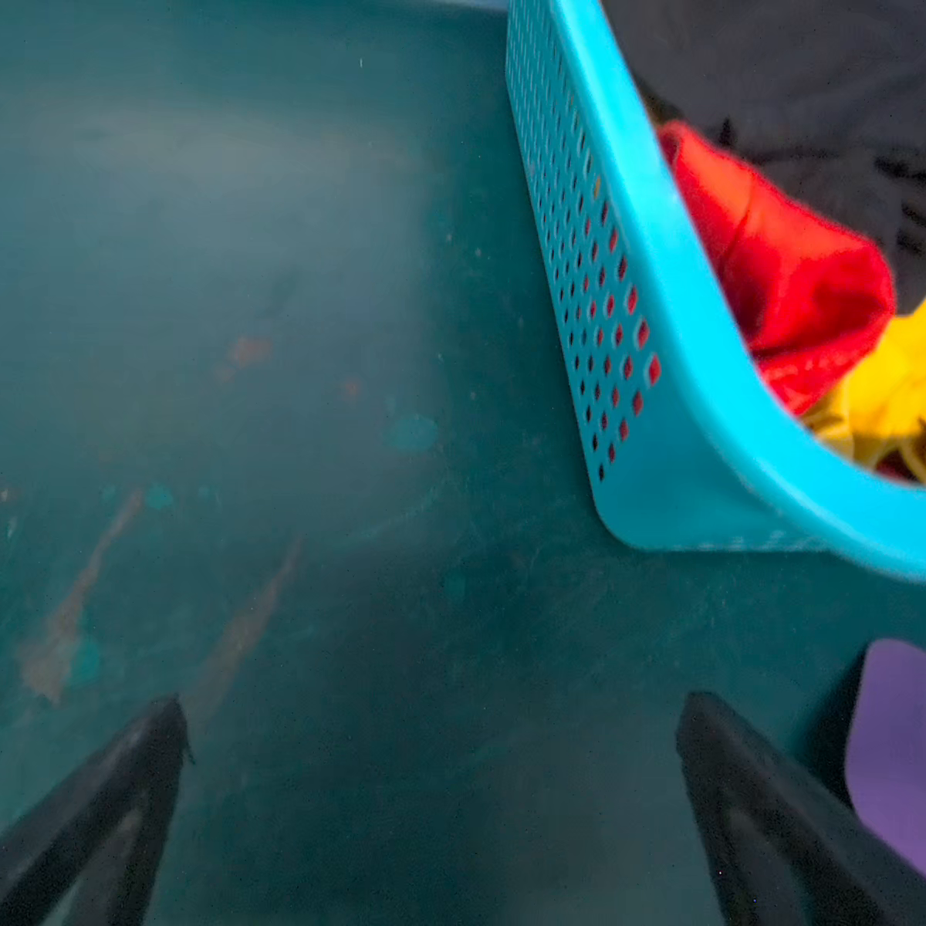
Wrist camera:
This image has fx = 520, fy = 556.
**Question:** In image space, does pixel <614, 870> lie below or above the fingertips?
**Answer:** below

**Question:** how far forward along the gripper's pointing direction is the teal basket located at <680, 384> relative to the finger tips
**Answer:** 2.0 cm

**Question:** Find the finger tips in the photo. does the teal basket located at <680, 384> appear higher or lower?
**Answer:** higher

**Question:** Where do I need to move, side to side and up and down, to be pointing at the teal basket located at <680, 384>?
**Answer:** 4.6 cm to the right and 5.6 cm up

